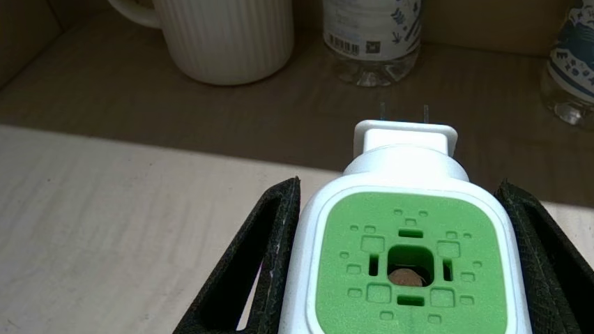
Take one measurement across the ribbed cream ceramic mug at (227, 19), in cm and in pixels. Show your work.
Actual size: about 11.8 cm
Edge pixels: (131, 19), (292, 19)
Size in the image = 292 - 131 = 161 px
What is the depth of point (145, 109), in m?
0.311
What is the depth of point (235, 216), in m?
0.254
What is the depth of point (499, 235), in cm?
9.7
